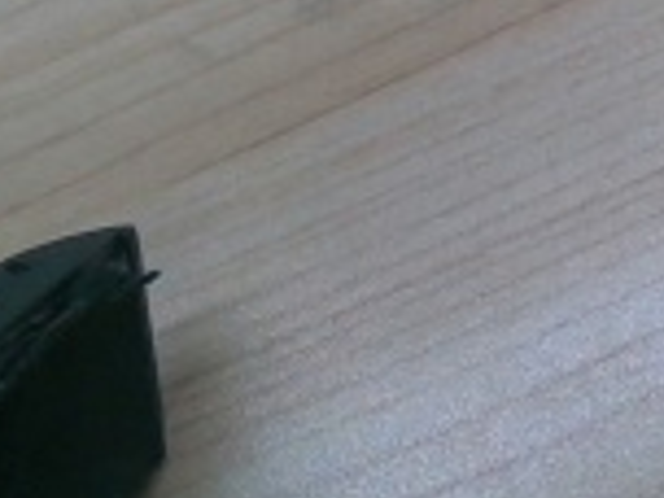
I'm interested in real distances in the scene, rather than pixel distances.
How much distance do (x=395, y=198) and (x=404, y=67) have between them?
1.8cm

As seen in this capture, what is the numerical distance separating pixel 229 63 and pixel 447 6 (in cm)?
2.8

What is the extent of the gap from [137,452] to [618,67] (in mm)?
69

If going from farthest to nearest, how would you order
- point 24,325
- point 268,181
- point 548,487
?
point 268,181, point 548,487, point 24,325

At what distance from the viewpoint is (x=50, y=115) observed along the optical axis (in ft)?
0.403

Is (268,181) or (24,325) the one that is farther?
(268,181)

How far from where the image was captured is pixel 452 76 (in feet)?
0.377

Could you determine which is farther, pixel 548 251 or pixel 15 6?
pixel 15 6

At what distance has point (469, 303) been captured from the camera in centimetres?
10.3

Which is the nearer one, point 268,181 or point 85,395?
point 85,395

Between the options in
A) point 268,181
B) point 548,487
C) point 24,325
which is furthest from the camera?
point 268,181

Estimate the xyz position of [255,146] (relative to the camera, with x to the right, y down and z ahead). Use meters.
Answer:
(-0.008, -0.012, 0.116)

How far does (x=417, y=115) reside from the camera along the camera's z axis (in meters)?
0.114

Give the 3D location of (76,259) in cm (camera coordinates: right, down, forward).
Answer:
(-2.0, 0.1, 8.0)

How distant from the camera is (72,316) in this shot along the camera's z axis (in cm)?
7.6

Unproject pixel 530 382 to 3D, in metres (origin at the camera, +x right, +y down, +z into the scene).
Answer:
(0.021, 0.014, 0.098)

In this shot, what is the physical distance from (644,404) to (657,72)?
41mm

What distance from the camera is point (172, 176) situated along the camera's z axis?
116 millimetres

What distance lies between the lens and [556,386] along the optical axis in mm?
97

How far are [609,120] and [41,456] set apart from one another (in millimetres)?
70

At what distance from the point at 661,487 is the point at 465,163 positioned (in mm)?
42

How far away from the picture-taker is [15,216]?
11.8cm

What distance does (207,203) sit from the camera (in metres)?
0.114
